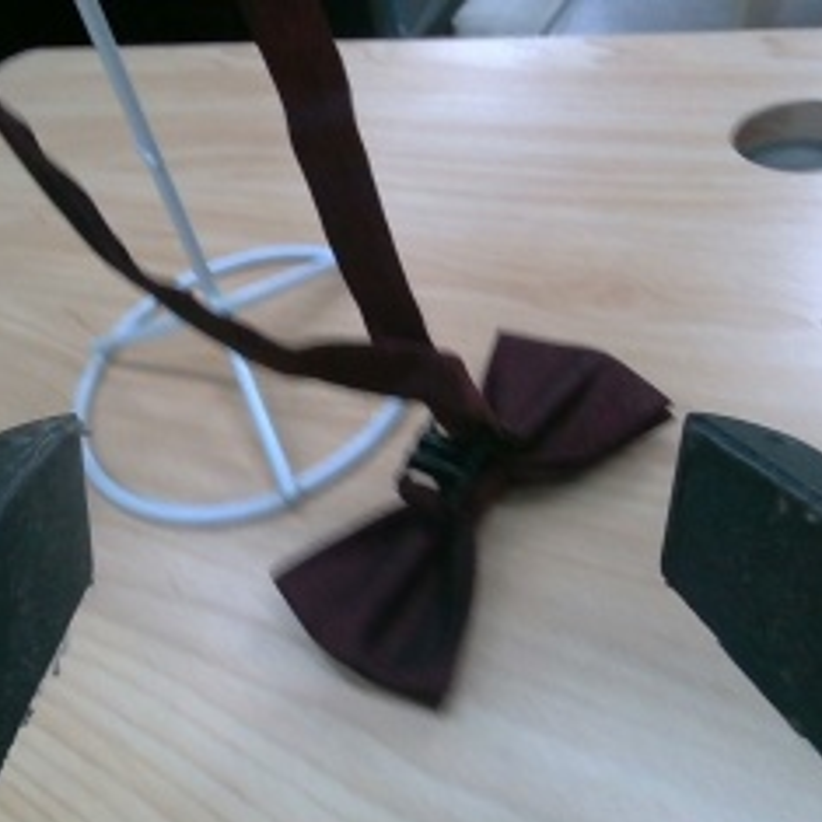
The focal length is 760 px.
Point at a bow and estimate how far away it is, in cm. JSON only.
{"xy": [376, 592], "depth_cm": 19.8}
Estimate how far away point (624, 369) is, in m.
0.22
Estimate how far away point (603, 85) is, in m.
0.35
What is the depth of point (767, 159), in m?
0.29
